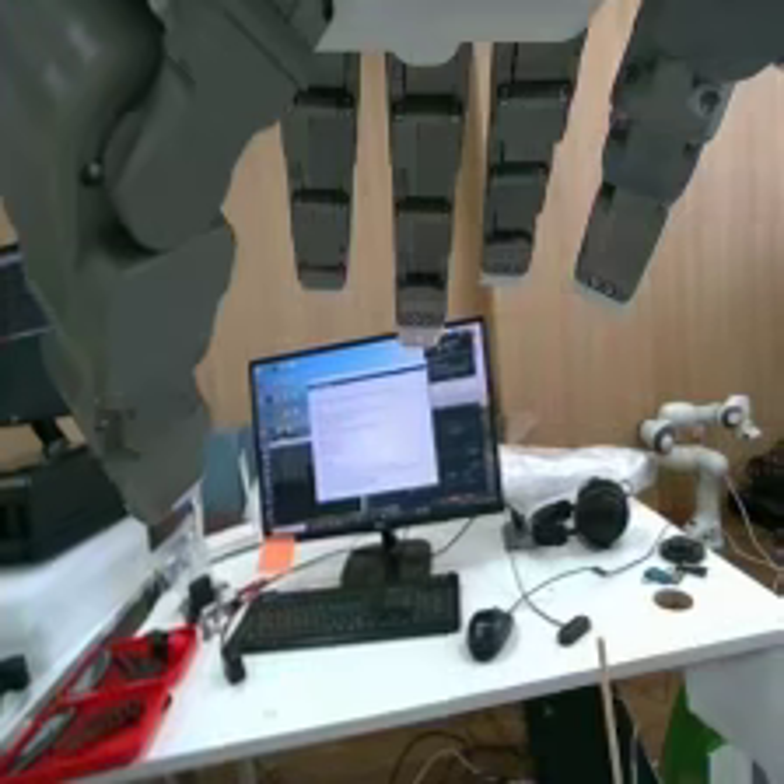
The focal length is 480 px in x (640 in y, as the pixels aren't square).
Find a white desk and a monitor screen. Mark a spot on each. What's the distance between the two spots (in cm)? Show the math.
White desk: pixel (323, 701), depth: about 73.8 cm
Monitor screen: pixel (372, 439), depth: about 107.0 cm
Offset in the image plane: about 28.7 cm
Depth offset = 107.0 - 73.8 = 33.2 cm
Distance = sqrt(offset in the image plane^2 + depth offset^2) = sqrt(28.7^2 + 33.2^2) = 43.9 cm
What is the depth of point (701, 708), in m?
0.76
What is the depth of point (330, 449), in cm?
108.1
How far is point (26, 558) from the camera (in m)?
1.01
